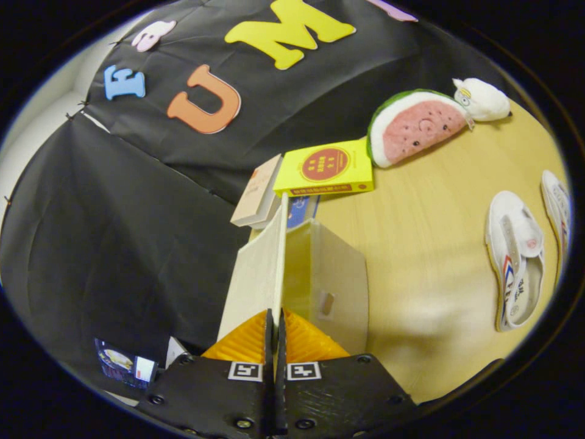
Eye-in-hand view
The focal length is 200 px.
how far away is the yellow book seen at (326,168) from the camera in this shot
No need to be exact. Around 0.49 meters.
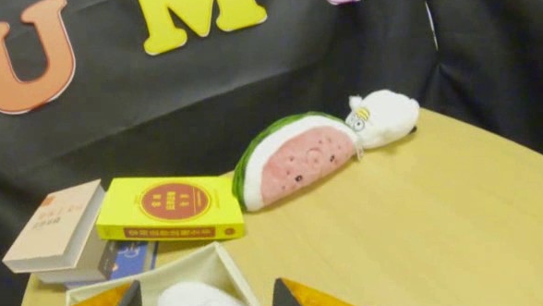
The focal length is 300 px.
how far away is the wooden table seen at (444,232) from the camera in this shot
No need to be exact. Around 0.42 meters.
